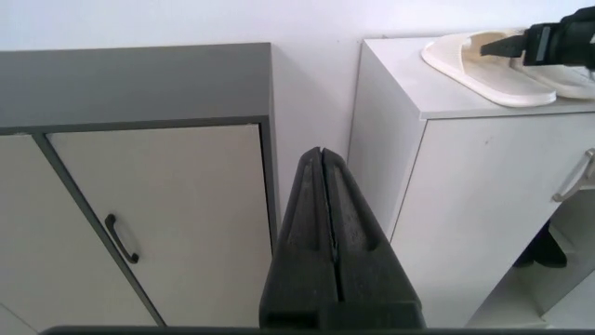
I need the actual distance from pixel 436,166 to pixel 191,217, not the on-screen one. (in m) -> 0.317 meters
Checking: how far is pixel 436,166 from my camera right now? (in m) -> 0.371 meters
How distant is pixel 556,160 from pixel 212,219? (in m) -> 0.443 meters
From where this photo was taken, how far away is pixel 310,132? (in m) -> 0.663 meters
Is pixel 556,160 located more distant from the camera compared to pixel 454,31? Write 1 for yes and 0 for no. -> 0
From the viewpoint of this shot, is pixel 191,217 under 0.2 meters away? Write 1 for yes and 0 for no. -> 0
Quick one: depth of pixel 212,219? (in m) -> 0.412 meters
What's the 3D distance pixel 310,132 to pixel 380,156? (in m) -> 0.227 meters
